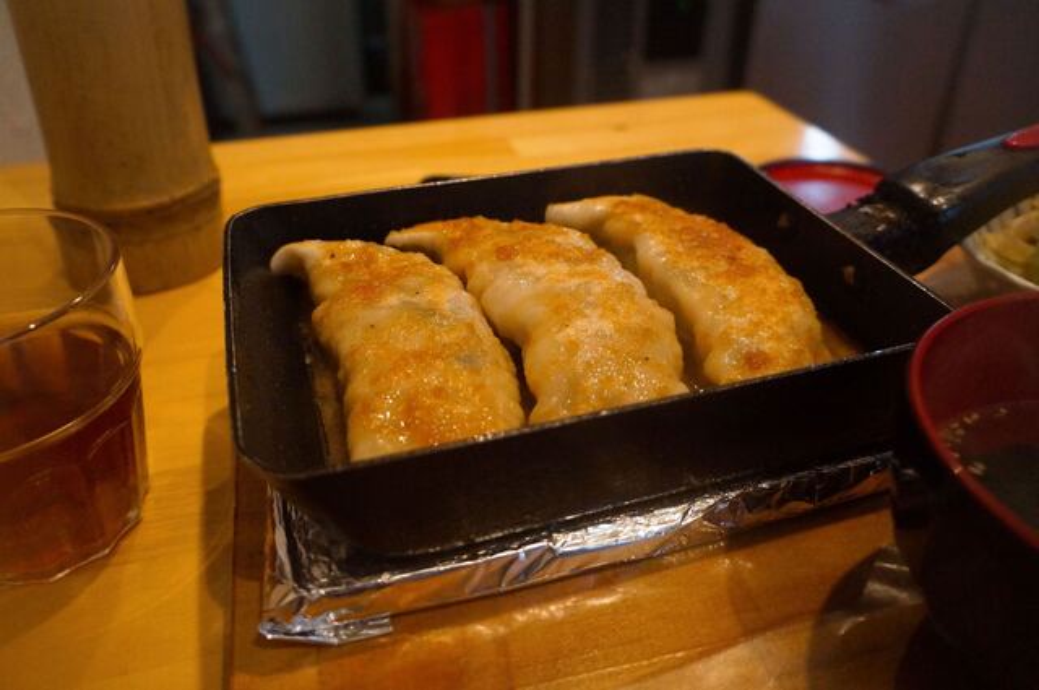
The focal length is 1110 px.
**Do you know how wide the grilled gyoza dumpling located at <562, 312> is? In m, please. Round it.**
~0.04 meters

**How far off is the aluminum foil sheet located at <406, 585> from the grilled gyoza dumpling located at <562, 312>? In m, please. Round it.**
~0.09 meters

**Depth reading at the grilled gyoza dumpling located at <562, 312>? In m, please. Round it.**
~0.31 meters

